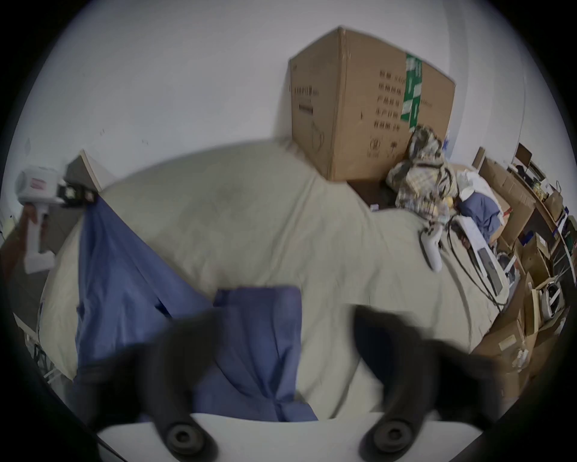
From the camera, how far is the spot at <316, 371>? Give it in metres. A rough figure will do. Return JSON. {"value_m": 0.19}
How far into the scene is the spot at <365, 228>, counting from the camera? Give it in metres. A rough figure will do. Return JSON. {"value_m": 0.38}
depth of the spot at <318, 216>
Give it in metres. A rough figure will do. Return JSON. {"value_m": 0.42}
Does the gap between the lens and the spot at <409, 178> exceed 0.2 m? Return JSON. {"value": true}
